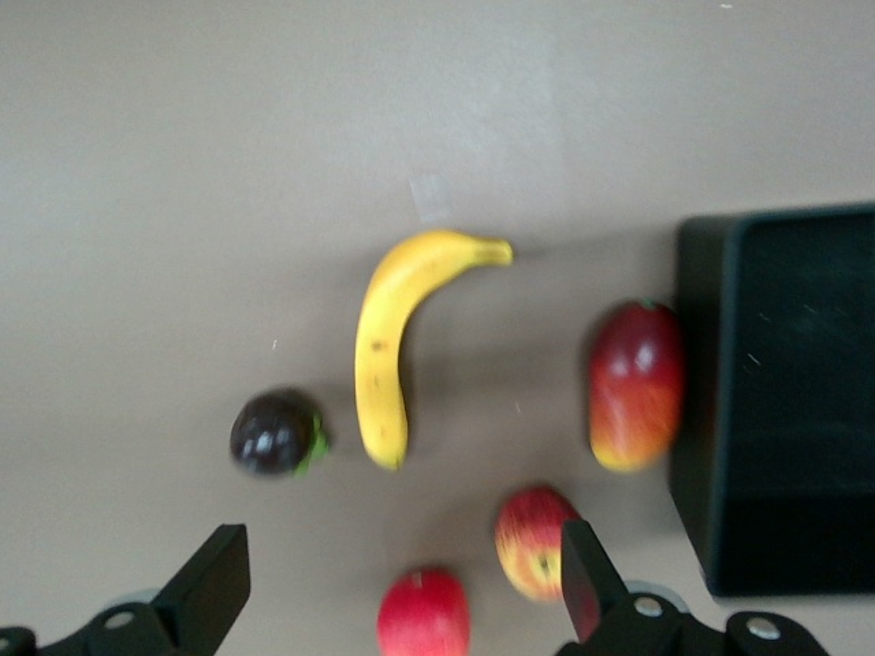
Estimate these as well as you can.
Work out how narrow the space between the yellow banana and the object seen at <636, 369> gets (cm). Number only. 7.4
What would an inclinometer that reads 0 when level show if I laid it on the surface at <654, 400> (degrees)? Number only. 6
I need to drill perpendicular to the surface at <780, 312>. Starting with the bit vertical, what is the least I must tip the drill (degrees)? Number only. 0
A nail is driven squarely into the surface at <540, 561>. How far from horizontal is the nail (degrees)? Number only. 81
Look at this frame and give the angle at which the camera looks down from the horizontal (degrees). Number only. 73
